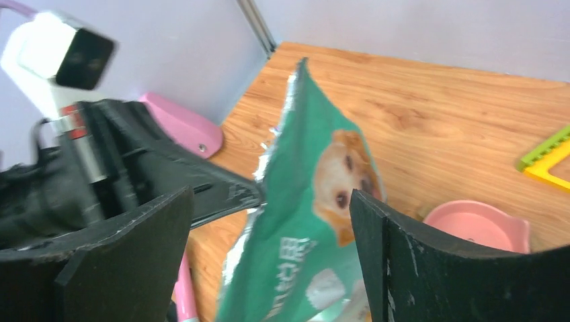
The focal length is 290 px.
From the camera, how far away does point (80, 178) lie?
6.89 inches

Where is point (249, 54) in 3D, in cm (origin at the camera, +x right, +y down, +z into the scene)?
(-9.5, -31.2, 85.0)

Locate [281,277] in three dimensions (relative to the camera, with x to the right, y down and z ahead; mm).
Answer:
(-1, 89, 216)

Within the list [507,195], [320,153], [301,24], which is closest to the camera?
[320,153]

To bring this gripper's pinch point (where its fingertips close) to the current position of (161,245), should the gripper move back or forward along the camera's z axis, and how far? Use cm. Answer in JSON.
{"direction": "back", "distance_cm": 3.8}

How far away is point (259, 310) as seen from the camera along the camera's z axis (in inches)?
8.04

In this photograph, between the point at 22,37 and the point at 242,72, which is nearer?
the point at 22,37

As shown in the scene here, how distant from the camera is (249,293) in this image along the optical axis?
0.196 metres

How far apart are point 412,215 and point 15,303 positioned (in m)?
0.516

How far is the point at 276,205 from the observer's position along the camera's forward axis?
214 millimetres

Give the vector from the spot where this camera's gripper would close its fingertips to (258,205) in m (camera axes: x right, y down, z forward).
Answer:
(-0.011, 0.014, 0.053)

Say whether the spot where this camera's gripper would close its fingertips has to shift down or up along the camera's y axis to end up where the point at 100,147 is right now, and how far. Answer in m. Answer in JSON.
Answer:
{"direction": "up", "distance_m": 0.026}

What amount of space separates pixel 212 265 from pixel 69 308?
0.563m

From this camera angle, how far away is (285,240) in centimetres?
22.0

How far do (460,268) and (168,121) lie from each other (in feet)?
2.206

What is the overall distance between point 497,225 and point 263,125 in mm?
505

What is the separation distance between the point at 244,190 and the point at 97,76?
0.133 m

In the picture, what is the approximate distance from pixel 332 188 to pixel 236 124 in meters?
0.548

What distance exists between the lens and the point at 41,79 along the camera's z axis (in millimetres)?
175

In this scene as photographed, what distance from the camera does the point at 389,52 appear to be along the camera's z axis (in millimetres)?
664

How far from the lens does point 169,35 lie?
65.3 cm

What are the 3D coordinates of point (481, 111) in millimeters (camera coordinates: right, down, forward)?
(369, -88, 527)

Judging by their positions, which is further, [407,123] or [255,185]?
[407,123]

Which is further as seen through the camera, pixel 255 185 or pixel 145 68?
pixel 145 68

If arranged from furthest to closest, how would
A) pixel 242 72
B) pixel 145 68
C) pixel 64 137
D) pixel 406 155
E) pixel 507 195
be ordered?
pixel 242 72, pixel 145 68, pixel 406 155, pixel 507 195, pixel 64 137

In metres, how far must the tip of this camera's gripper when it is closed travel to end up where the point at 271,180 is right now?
0.059

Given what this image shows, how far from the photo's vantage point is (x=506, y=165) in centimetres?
47.0
